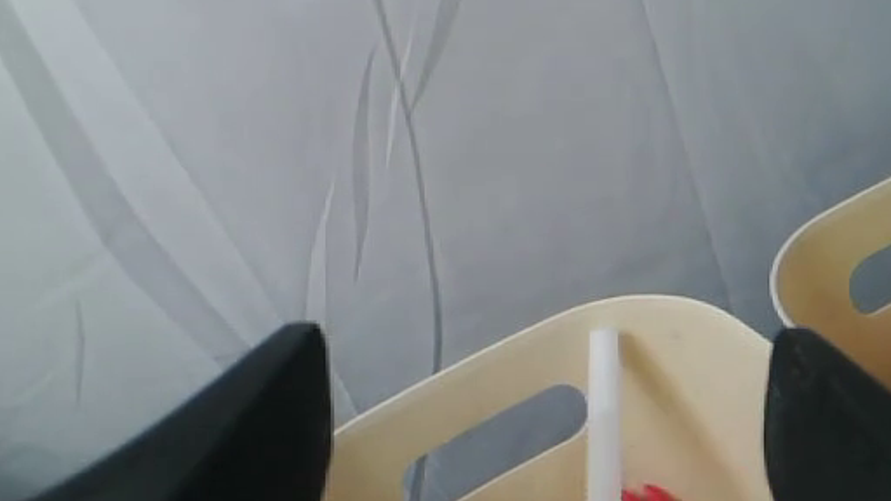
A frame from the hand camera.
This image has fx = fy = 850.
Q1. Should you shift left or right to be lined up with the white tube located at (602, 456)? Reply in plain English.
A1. Looks like right.

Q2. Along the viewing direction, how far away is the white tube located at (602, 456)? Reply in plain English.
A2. 0.297 m from the camera.

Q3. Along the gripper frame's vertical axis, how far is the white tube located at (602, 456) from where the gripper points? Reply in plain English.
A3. Roughly 0.130 m down.

